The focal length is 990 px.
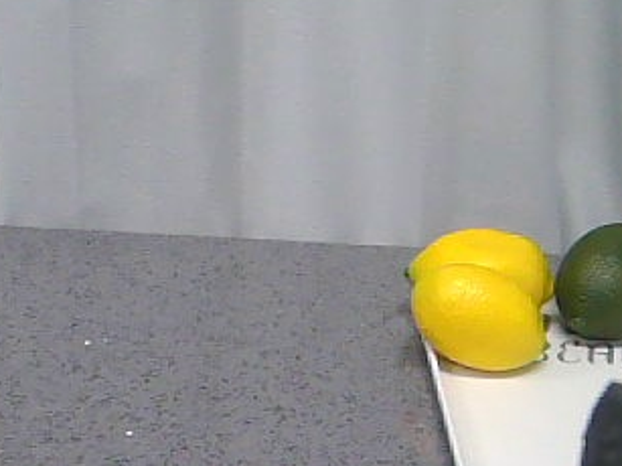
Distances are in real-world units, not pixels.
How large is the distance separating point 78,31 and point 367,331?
0.295 metres

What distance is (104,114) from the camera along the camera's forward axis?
729mm

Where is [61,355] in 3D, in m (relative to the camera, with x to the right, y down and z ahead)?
(-0.147, 0.073, 0.583)

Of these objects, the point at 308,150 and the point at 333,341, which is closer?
the point at 333,341

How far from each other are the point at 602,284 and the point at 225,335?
9.21 inches

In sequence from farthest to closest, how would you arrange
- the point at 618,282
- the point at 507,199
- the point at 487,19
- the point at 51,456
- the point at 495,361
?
the point at 507,199 → the point at 487,19 → the point at 618,282 → the point at 495,361 → the point at 51,456

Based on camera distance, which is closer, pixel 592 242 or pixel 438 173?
pixel 592 242

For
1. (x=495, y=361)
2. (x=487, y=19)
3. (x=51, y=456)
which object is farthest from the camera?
(x=487, y=19)

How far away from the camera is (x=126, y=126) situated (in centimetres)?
73.4

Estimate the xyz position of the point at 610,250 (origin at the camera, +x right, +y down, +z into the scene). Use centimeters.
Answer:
(18.5, 1.1, 61.9)

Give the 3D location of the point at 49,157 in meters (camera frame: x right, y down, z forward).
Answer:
(-0.194, -0.056, 0.740)

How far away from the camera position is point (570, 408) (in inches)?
21.86

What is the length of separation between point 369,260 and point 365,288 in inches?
2.16

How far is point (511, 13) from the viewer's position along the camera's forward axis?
71.3 cm

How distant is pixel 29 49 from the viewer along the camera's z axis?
70.8 centimetres

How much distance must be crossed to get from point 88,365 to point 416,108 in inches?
12.38

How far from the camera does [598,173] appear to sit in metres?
0.760

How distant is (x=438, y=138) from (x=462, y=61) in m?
0.059

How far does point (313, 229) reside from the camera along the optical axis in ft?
2.543

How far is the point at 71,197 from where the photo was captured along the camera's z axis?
753 mm

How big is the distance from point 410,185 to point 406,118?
0.173ft

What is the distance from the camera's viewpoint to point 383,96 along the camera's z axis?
2.416 ft

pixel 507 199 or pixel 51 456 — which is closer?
pixel 51 456
